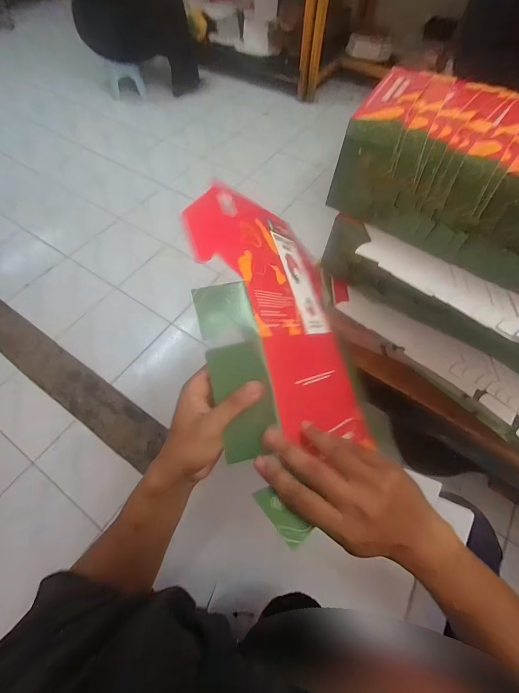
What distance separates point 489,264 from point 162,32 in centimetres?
247.9

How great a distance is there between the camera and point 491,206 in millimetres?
303

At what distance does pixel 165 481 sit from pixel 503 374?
18.64 inches

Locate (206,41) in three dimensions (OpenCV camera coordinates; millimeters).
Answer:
(-363, -2093, 2075)

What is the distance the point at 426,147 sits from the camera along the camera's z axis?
0.313 metres

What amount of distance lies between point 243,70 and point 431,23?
47.05 inches

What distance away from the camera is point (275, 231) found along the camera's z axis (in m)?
0.404

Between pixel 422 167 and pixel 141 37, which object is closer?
pixel 422 167

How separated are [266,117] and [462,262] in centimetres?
213.0

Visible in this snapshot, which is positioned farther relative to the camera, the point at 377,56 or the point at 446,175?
the point at 377,56

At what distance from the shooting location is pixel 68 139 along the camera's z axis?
176.0 centimetres

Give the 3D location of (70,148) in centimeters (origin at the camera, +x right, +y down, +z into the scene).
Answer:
(-108.1, -113.4, 173.3)

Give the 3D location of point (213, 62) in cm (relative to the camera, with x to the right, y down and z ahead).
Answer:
(-32.5, -200.2, 213.5)

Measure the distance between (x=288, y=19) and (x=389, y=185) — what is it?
7.950 feet

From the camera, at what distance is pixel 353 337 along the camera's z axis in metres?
0.571

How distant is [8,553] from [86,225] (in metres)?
1.370

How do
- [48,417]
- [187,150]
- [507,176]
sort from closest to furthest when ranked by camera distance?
1. [507,176]
2. [48,417]
3. [187,150]

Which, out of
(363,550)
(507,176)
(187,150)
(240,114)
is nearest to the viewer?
(363,550)

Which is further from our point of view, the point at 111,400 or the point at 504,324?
the point at 111,400

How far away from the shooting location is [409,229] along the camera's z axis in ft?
1.242

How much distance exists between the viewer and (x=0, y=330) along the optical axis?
1112 mm

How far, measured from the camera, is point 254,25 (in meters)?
1.980

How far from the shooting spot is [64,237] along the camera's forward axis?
145.1 centimetres
